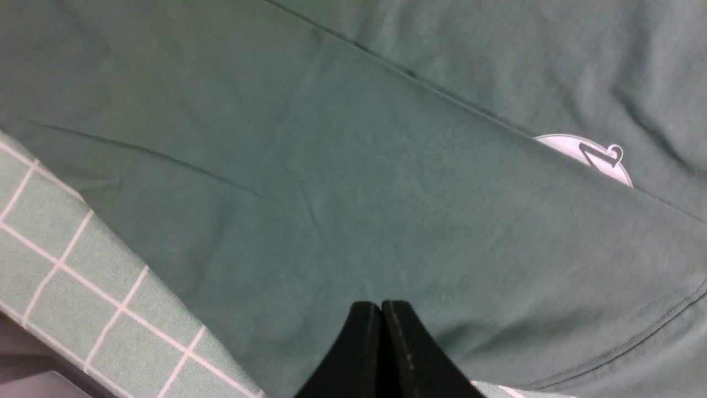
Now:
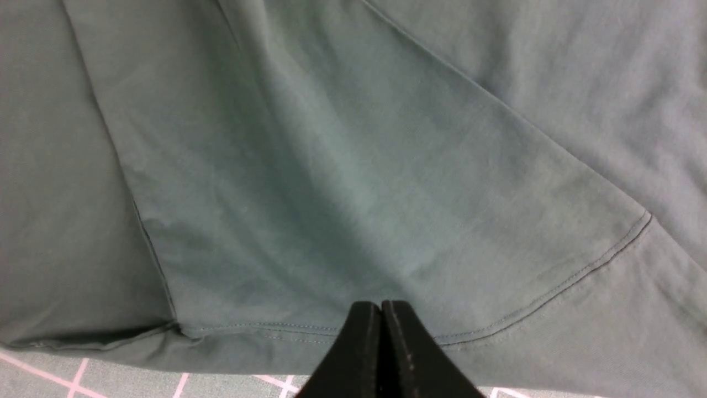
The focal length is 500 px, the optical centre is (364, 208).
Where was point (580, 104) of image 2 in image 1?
out of view
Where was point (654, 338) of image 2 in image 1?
out of view
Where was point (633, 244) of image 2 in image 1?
out of view
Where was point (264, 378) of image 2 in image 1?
hidden
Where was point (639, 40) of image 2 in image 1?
out of view
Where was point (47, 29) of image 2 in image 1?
out of view
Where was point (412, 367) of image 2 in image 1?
on the gripper
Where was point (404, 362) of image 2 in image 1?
on the gripper
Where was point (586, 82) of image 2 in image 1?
out of view
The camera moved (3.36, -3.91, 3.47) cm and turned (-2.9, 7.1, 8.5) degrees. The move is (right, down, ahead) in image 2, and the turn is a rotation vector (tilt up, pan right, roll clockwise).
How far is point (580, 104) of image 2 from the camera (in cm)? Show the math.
In image 1: out of view, so can't triangulate
Estimated depth ≈ 24.8 cm
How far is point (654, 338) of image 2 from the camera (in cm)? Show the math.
In image 1: out of view, so can't triangulate
Estimated depth ≈ 24.8 cm
